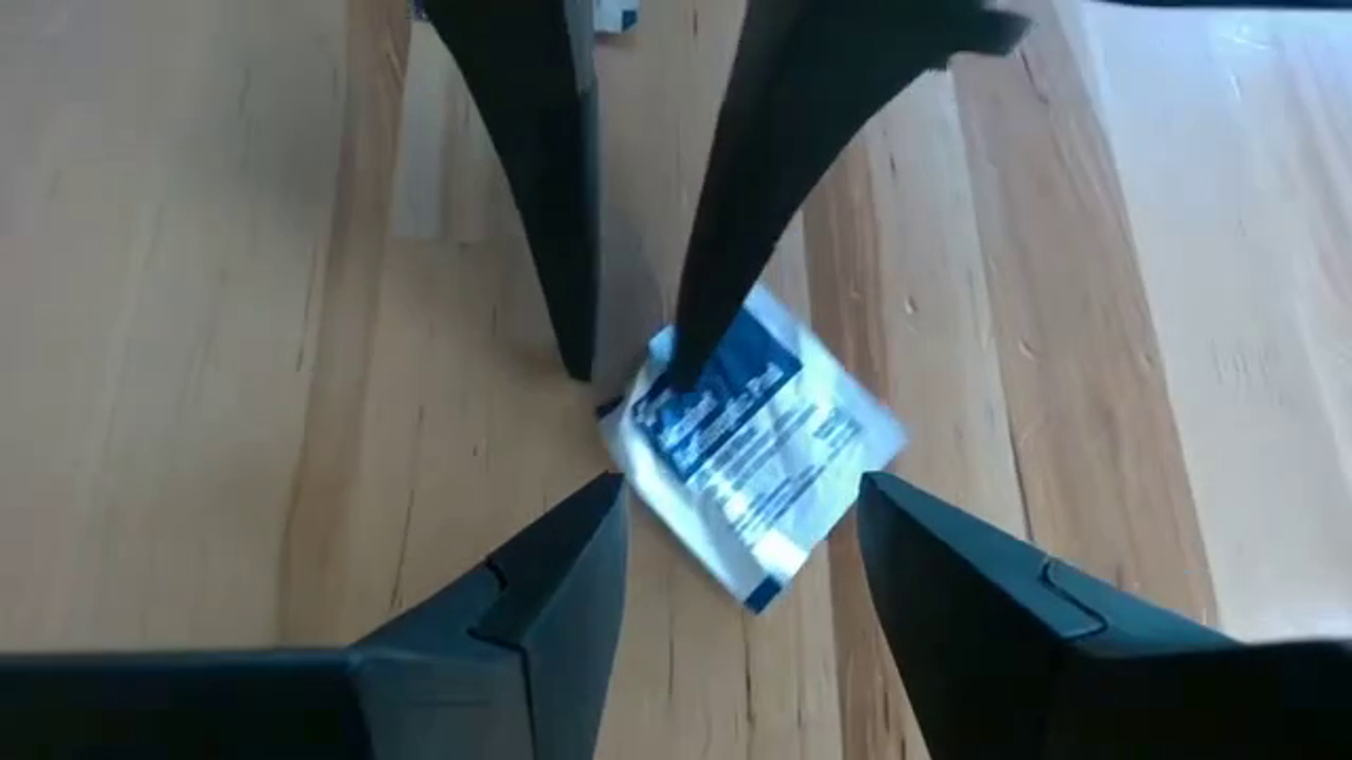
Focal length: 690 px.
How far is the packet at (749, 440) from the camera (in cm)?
13.7
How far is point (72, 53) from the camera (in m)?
0.136
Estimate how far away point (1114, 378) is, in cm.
15.9
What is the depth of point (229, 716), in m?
0.036
